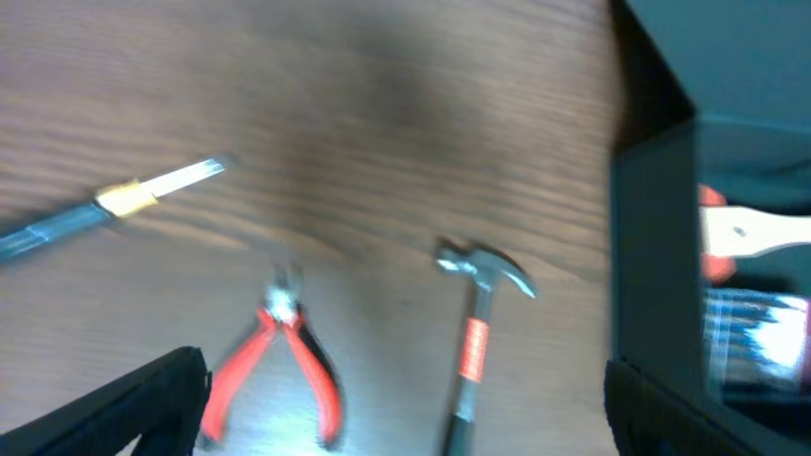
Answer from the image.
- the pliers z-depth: 0.244 m
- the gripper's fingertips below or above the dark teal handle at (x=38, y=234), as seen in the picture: below
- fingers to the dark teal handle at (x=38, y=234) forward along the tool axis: 0.130 m
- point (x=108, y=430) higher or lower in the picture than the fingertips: lower
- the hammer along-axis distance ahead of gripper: 0.158 m
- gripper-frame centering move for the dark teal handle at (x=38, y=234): left by 0.205 m, down by 0.031 m
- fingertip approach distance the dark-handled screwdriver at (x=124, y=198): 0.151 m
